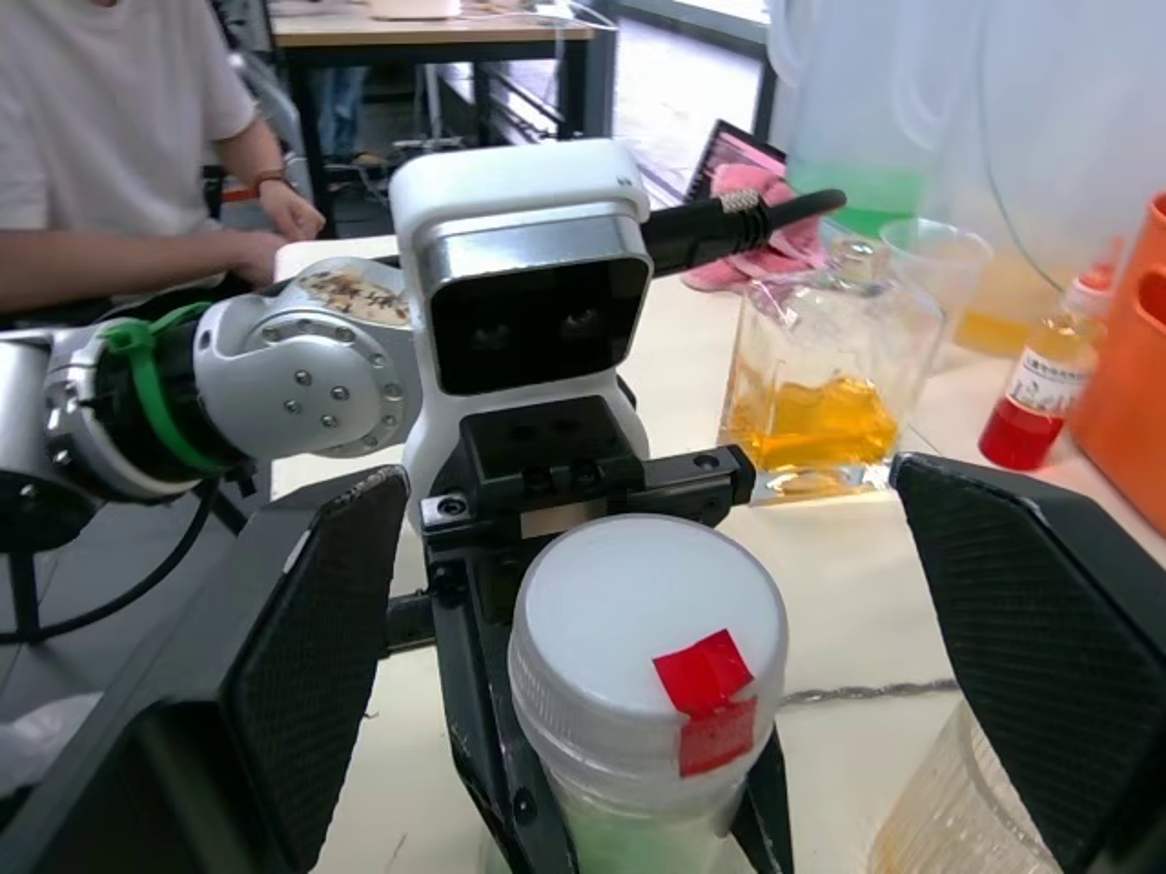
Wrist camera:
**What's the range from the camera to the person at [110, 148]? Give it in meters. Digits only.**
0.868

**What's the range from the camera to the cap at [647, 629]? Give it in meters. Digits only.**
0.099

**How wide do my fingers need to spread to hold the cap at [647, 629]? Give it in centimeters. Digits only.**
3.9

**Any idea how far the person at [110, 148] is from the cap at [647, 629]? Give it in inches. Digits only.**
41.0

